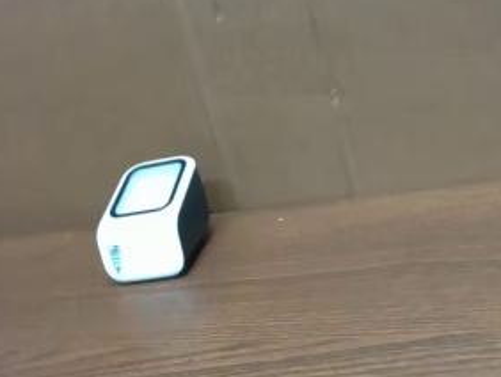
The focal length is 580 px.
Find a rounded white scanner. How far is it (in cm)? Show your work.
Position in the image: (155, 221)
Edges: (96, 232), (208, 209)
Size in the image = sqrt((208 - 96)^2 + (232 - 209)^2) = 114 px
Actual size ≈ 11.8 cm
Distance from the camera = focal length * actual size / size in the image = 580 * 11.8 / 114 = 60.0 cm
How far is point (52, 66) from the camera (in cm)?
68.7
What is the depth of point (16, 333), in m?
0.552
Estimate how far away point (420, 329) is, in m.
0.417
